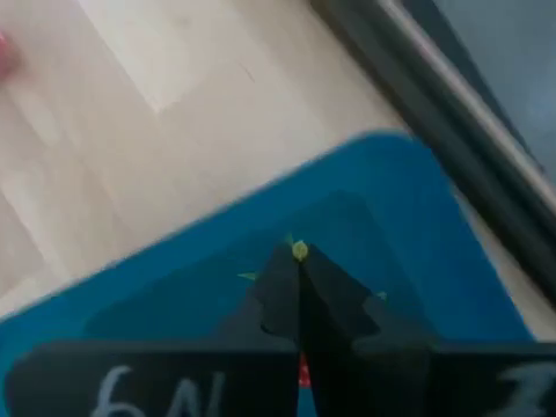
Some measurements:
Checking: how far is the spot at 463,119 from my camera right now, in millimeters? 184
Checking: how far is the spot at 554,309 from my camera right now, in millimeters? 185
Checking: how far is the spot at 37,41 from my camera right now, in millimeters? 203
